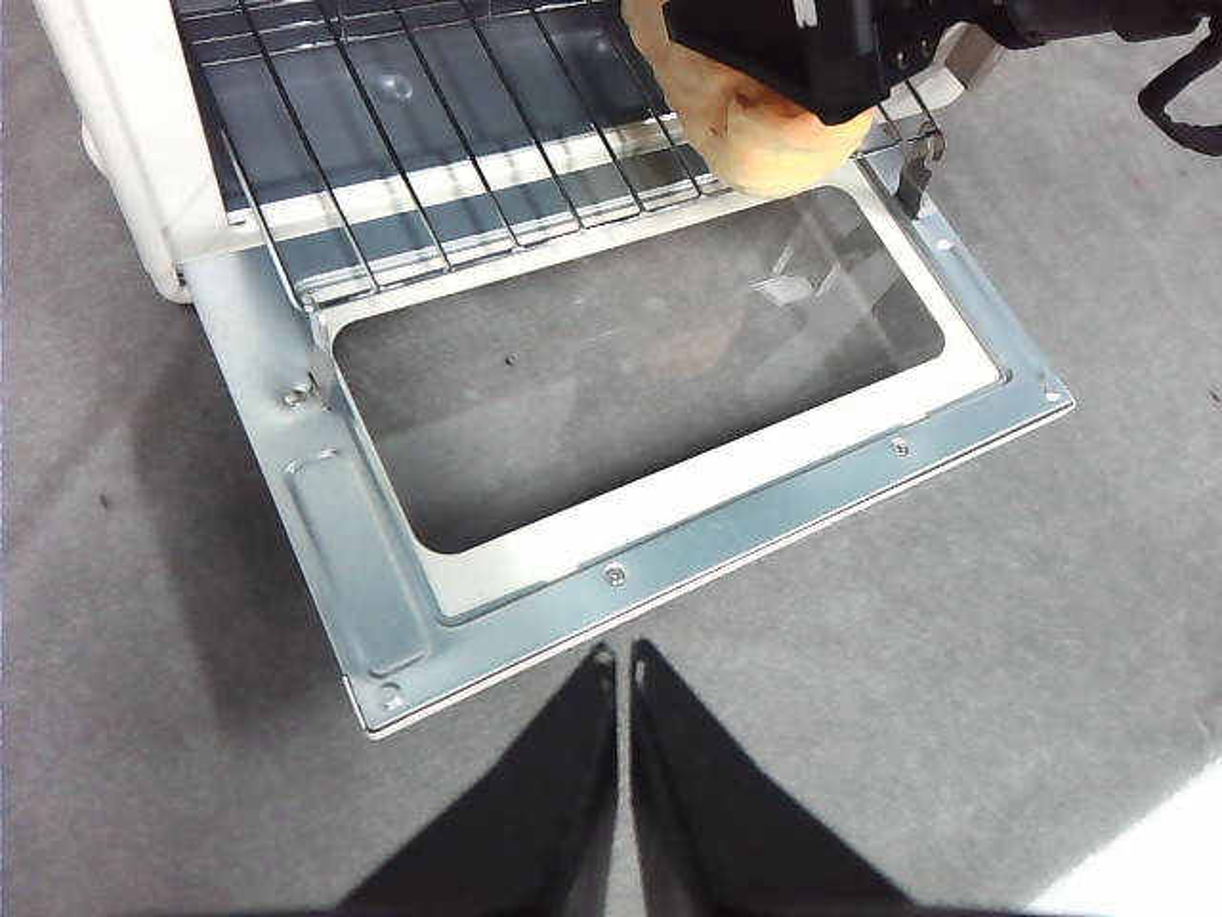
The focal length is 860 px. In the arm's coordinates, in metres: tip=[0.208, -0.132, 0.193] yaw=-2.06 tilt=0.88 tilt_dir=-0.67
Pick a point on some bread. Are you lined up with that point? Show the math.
Bread: pixel (757, 138)
Where the gripper would land if it went straight down: (517, 793)
Gap right in the image ~ 0.054 m
Gap up in the image ~ 0.178 m
Image right, in the arm's axes = (cos(yaw), sin(yaw)) = (cos(-2.06), sin(-2.06)) = (-0.470, -0.883)
Image up, in the arm's axes = (-sin(yaw), cos(yaw)) = (0.883, -0.470)
Move = gap right * image right + gap up * image up = 0.054 * (-0.470, -0.883) + 0.178 * (0.883, -0.470) = (0.132, -0.131) m
Goal = tip + move = (0.208, -0.132) + (0.132, -0.131) = (0.340, -0.263) m
Length of the move = sqrt(0.132**2 + (-0.131)**2) = 0.186 m
Lined up (within 0.02 m)? 0.186 >= 0.02, so no
